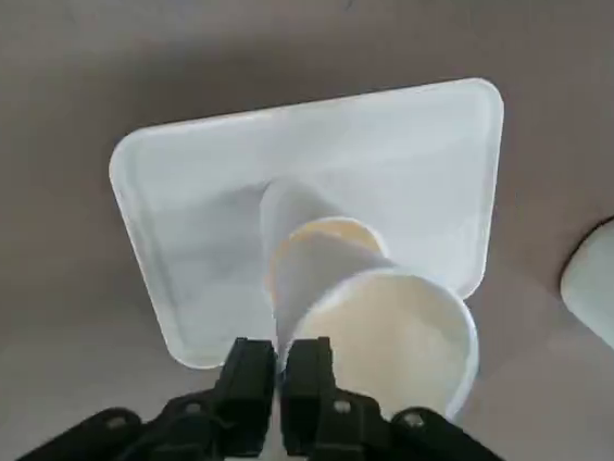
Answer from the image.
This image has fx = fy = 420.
Estimate depth: point (439, 141).
The estimated depth of point (439, 141) from the camera is 341 mm.

Ranking point (563, 319) and point (26, 238) by distance from the camera, which comes out farther?
Of point (563, 319) and point (26, 238), the camera is farther from point (563, 319).

How far off is the white mat located at (198, 179) from point (26, 238)?
Point (26, 238) and the white mat located at (198, 179) sit about 129 mm from each other.

Can you tell how far the white mat located at (198, 179) is from the camera?
The scene depth at the white mat located at (198, 179) is 307 mm.

